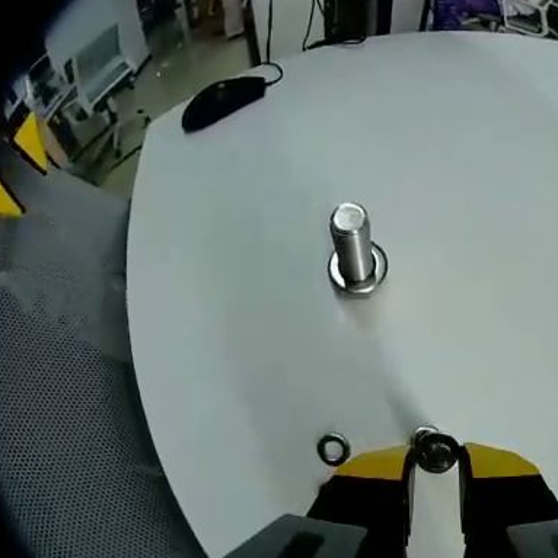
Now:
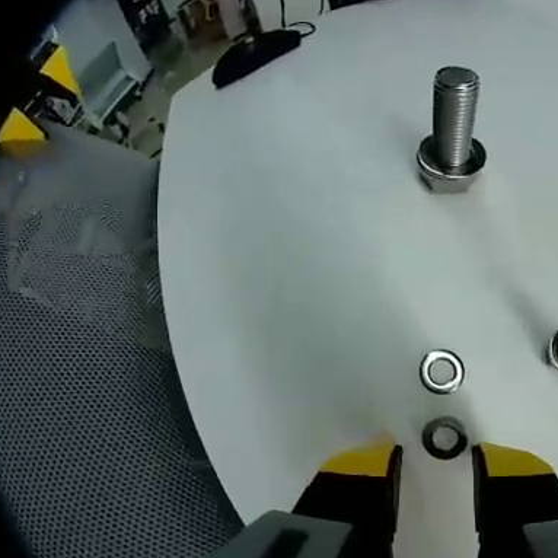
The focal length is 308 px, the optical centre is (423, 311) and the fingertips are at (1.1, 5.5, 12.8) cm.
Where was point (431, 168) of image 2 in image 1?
[339, 279]
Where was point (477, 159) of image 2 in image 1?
[377, 273]
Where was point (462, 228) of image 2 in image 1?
[365, 330]
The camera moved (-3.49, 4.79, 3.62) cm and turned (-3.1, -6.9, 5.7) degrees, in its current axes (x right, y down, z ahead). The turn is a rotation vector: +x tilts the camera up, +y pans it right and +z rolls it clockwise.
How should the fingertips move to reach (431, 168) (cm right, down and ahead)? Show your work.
Match in image 1: (339, 279)
Lens distortion: too large to triangulate
Depth ≈ 14.5 cm
Right of the camera ≈ 0.4 cm
Down from the camera ≈ -7.3 cm
From the fingertips = (right, down, depth) - fingertips = (0.4, -7.3, 14.5) - (1.1, 5.5, 12.8) = (-0.7, -12.8, 1.7) cm
Between the fingers? no
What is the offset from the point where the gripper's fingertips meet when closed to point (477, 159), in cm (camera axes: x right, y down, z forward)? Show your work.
Match in image 1: (377, 273)
Lens distortion: too large to triangulate
Depth ≈ 14.5 cm
Right of the camera ≈ 2.8 cm
Down from the camera ≈ -7.9 cm
From the fingertips = (right, down, depth) - fingertips = (2.8, -7.9, 14.5) - (1.1, 5.5, 12.8) = (1.7, -13.4, 1.7) cm
Between the fingers? no
